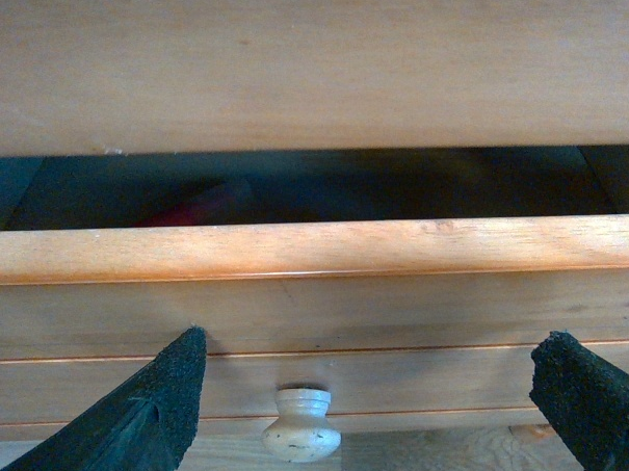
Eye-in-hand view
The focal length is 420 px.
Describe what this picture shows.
A close view of a partly open wooden drawer with a dark interior and a pale knob below its top edge, with two dark gripper fingers at the sides of the frame.
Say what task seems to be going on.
The gripper seems to be opening or closing a wooden drawer.
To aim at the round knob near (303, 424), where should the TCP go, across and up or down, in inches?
Slide 0.7 in left and 1.5 in down.
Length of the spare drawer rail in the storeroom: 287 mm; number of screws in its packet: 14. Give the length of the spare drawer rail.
287 mm
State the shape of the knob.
It is rounded, with a narrower neck between its two wider ends.
